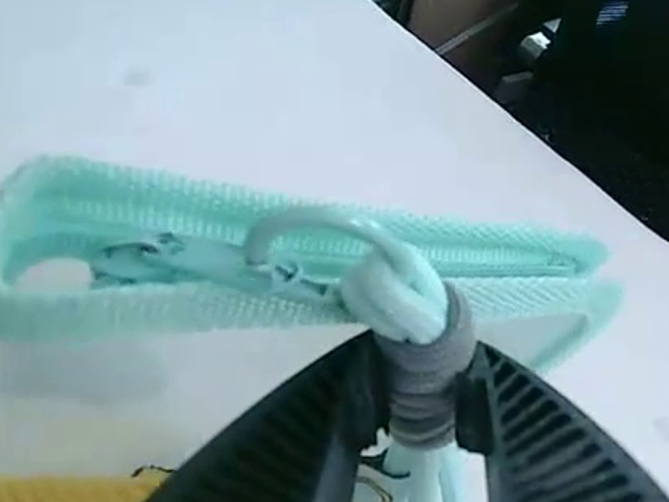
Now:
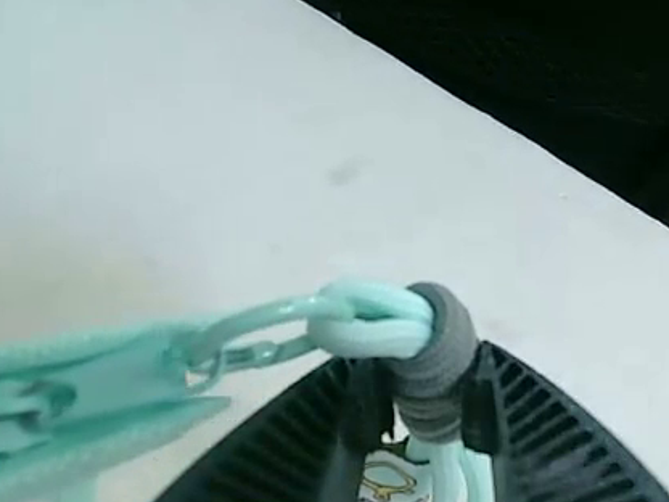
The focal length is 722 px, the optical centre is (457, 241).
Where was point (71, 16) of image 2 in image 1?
[389, 111]
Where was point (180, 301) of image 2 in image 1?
hidden
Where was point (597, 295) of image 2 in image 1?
out of view
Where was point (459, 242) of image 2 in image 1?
out of view
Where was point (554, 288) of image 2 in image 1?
out of view
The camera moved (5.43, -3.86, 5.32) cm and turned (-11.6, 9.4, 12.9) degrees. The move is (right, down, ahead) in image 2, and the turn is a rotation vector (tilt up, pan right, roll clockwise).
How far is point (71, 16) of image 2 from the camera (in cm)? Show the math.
Same point in image 1: (389, 111)
Lens distortion: small
Corrected for the turn = (389, 111) rotated by (11.6, -9.4, -12.9) degrees = (212, -19)
Shift in x = 212 - 71 = 141 px
Pixels from centre = 212 - 457 = -245 px
Depth = (focal length * move right - pixels from centre * move ahead) / shift = (722 * 5.43 - (-245) * 5.32) / 141 = (3920.46 - (-1303.4)) / 141 = 5223.86 / 141 = 37.0 cm
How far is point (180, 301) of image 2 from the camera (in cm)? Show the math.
Same point in image 1: hidden, so can't triangulate
Estimated depth ~ 31.4 cm
